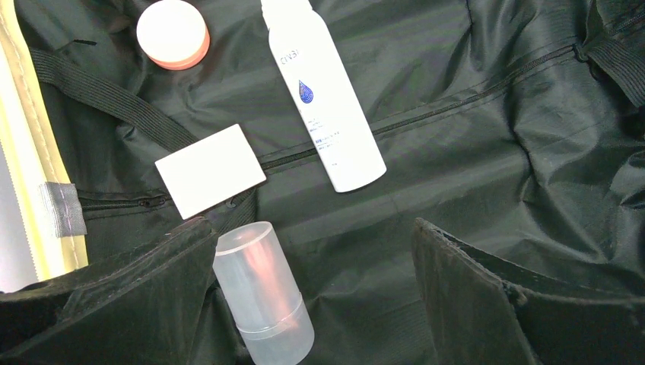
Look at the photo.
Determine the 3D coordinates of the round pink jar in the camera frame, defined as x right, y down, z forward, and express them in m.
(-0.121, -0.126, 0.267)

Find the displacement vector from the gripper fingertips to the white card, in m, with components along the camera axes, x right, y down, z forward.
(-0.084, -0.031, 0.118)

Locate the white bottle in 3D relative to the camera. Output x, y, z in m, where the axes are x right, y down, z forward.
(0.002, -0.062, 0.234)

